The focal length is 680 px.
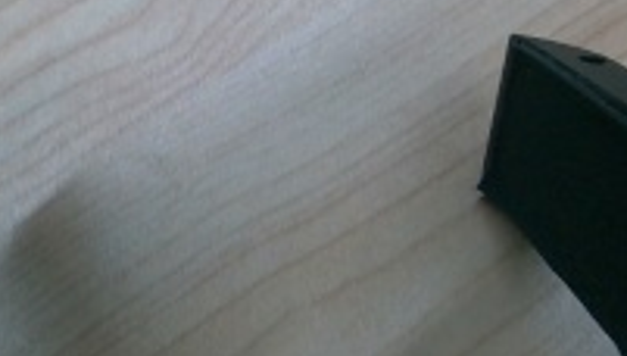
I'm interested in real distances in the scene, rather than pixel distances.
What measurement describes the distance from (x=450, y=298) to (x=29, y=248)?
65 mm

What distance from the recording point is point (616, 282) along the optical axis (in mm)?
82

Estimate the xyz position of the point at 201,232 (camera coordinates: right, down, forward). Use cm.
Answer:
(-1.8, 0.9, 10.6)

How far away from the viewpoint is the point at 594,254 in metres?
0.084

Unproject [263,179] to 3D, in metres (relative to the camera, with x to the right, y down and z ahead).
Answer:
(-0.008, 0.000, 0.109)

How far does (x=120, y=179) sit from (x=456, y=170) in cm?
5.3

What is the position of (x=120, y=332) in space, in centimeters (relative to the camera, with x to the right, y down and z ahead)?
(-2.9, 2.3, 10.1)

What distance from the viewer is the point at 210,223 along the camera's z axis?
107mm

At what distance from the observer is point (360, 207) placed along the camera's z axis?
0.357 feet

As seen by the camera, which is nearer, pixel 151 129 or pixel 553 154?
pixel 553 154

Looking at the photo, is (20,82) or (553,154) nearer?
(553,154)

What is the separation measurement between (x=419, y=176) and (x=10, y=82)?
0.235ft

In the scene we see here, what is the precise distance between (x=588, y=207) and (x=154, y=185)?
0.061 meters

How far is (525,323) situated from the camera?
0.104m

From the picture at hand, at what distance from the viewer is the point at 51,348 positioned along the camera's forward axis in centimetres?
10.0

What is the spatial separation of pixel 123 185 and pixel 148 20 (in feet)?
0.103

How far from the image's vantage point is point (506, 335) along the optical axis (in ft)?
0.341

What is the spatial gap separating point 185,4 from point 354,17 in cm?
3.0

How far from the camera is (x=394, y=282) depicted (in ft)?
0.346

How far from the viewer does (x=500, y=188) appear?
0.357 ft
